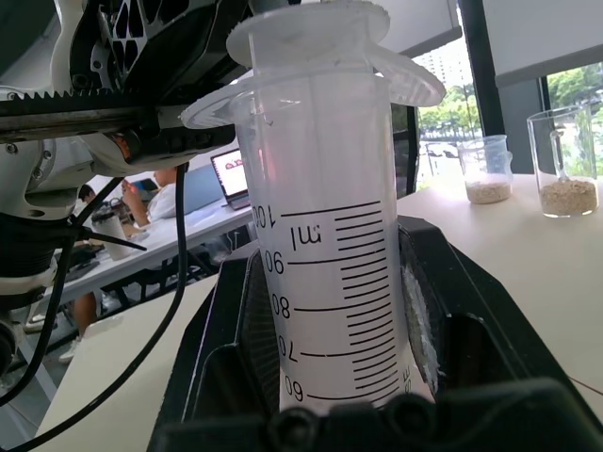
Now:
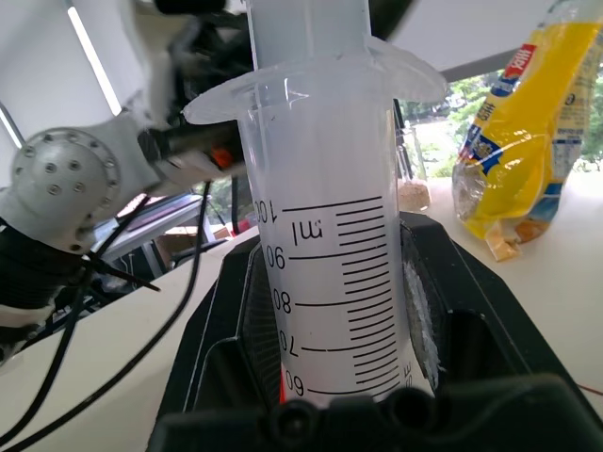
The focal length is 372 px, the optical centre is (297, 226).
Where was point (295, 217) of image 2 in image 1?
moved
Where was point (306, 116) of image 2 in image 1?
moved
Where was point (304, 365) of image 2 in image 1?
moved
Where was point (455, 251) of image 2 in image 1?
on the gripper
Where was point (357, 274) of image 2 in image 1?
moved
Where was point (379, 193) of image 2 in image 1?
moved
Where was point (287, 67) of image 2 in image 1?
moved
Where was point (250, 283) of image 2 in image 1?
on the gripper
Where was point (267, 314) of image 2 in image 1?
on the gripper
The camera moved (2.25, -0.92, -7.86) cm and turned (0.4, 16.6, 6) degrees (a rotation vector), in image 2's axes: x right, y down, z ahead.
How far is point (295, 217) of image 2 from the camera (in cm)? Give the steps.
Same point in image 1: it moved, so can't triangulate
Depth ≈ 7.7 cm
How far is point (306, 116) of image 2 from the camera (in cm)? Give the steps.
Same point in image 1: it moved, so can't triangulate
Depth ≈ 7.5 cm
